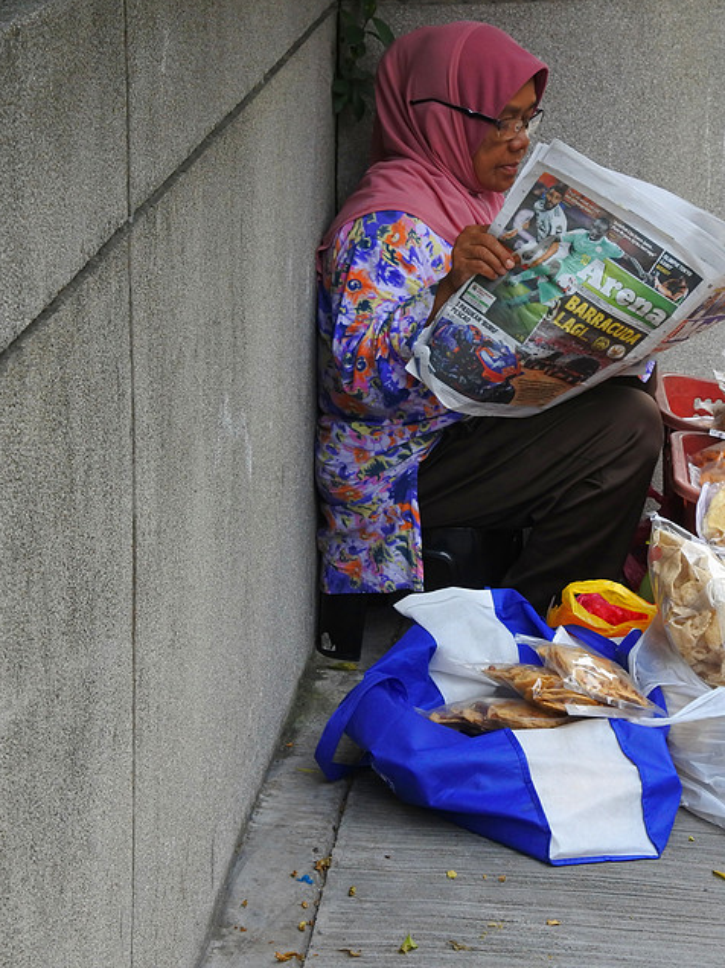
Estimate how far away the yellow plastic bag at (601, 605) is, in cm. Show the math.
Edge pixels: (561, 596), (654, 615)
True size ≈ 19.1 cm
Apparent size = √((654 - 561)² + (615 - 596)²) = 95 px
Focal length ≈ 1590 px
Depth = focal length · true size / apparent size = 1590 · 19.1 / 95 = 319.7 cm
